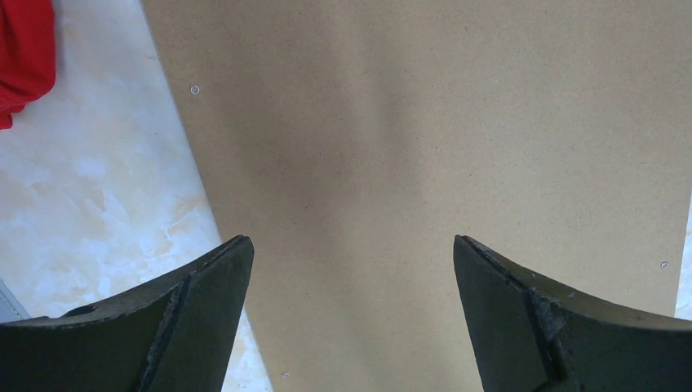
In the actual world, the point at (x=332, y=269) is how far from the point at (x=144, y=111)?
14.4 centimetres
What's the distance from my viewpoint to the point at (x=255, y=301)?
23.6 centimetres
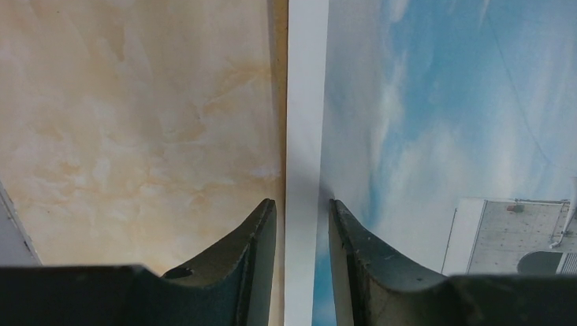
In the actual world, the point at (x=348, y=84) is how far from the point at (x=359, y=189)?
4.6 centimetres
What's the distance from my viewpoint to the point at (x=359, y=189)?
15.0 centimetres
